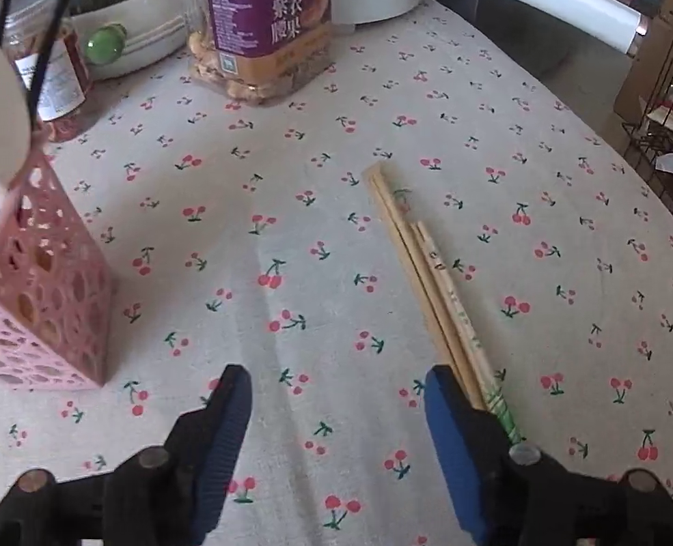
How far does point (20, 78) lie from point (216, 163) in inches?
6.18

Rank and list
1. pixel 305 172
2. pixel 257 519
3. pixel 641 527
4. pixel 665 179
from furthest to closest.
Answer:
pixel 665 179 → pixel 305 172 → pixel 257 519 → pixel 641 527

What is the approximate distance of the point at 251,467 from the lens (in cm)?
16.0

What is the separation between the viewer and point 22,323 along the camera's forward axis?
0.117 metres

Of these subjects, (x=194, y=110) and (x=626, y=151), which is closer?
(x=194, y=110)

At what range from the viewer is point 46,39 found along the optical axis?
0.341 ft

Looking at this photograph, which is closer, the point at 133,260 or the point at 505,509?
the point at 505,509

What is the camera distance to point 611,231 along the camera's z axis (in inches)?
9.05

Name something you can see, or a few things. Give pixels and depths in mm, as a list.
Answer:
- pink perforated plastic holder [34,293]: 127 mm
- cherry-print tablecloth [594,265]: 216 mm

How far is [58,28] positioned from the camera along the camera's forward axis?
0.104 m

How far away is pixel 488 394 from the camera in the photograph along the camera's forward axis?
0.174 m

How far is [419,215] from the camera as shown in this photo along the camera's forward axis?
9.26 inches

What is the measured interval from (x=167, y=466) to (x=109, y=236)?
0.193 metres

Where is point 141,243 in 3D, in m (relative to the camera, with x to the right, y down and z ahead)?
(-0.111, -0.017, 0.222)

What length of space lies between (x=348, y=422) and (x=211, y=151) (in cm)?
19.1

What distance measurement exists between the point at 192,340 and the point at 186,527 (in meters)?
0.136

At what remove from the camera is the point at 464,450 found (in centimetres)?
8.0

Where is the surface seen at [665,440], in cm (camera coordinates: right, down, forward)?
(17.0, 8.7, 15.5)
